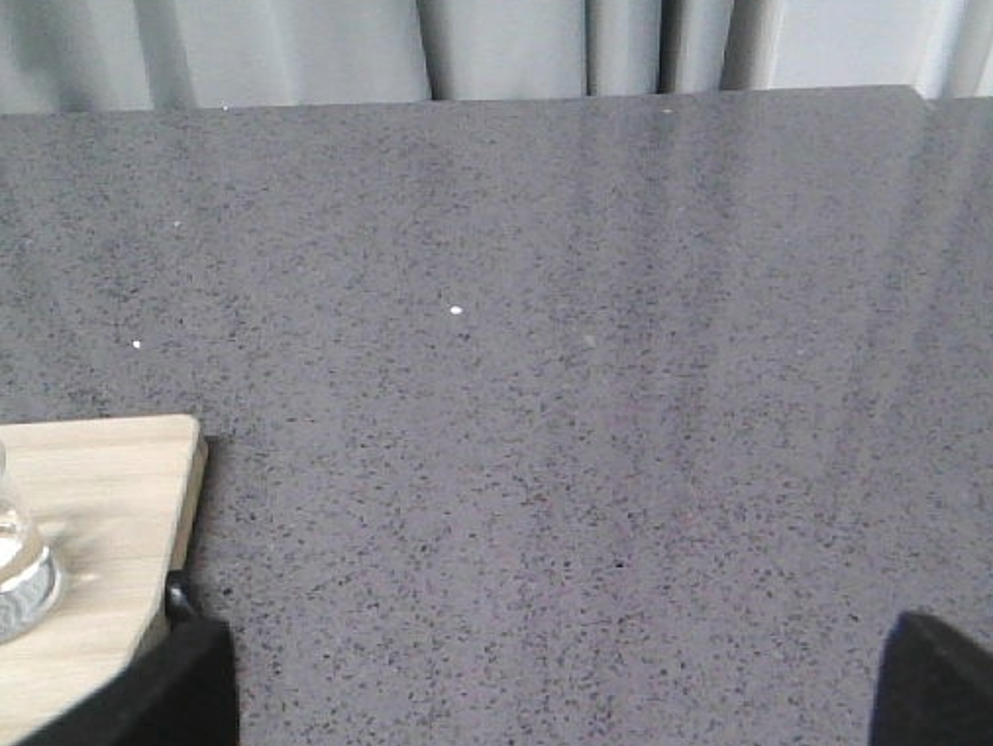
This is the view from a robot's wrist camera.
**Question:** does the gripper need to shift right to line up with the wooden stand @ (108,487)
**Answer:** No.

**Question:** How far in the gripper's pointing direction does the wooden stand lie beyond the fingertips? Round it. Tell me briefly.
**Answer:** The wooden stand is 9 inches ahead.

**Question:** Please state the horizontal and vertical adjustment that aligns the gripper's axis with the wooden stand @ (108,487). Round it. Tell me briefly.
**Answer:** Move 7 inches left and 3 inches down.

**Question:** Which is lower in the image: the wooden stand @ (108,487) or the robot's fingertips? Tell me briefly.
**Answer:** The robot's fingertips are lower in the image.

